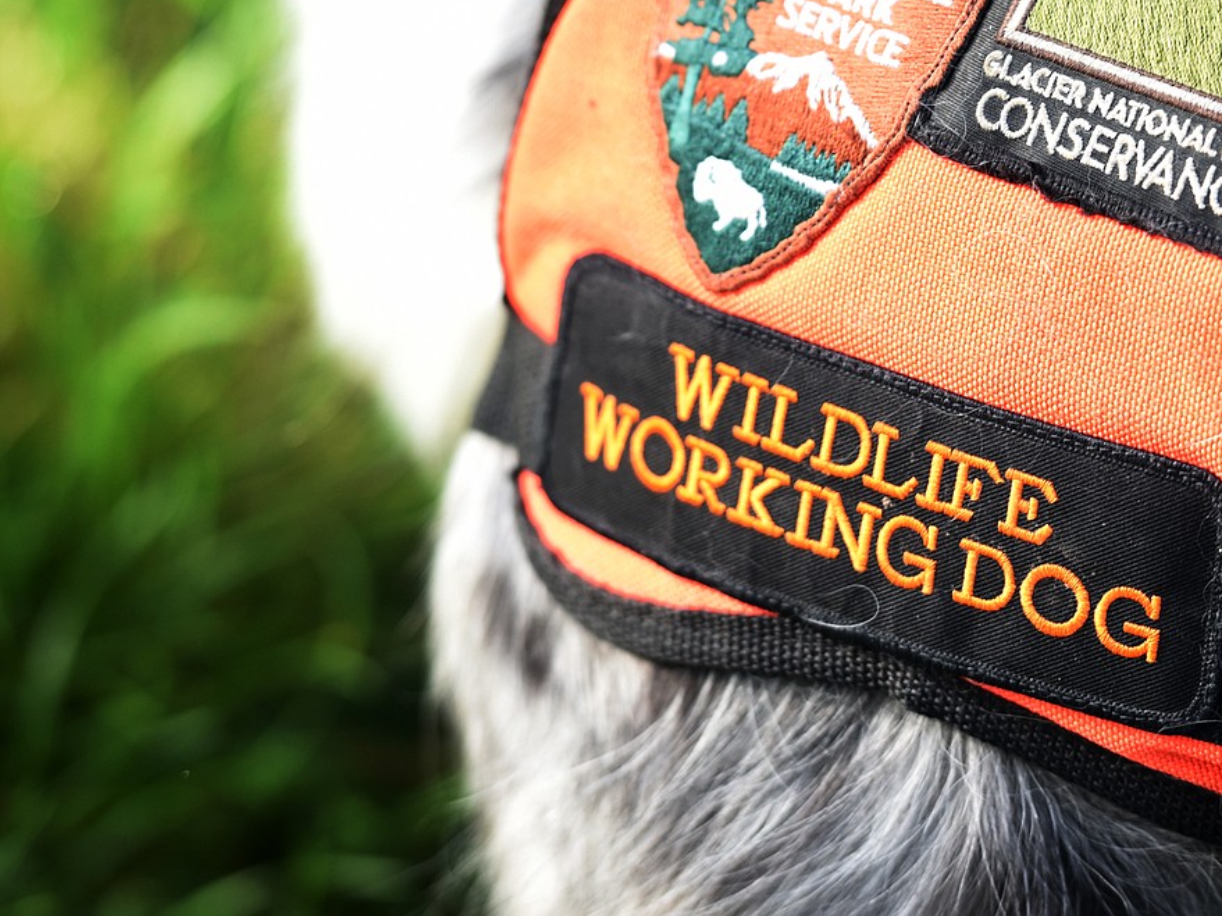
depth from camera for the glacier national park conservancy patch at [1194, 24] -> Approximately 413 mm.
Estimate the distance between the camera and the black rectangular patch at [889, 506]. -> Approximately 429 mm.
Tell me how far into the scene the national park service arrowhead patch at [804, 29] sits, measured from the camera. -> Approximately 439 mm.
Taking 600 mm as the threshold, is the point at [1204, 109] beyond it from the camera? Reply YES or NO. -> NO.
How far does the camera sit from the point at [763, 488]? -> Approximately 442 mm.
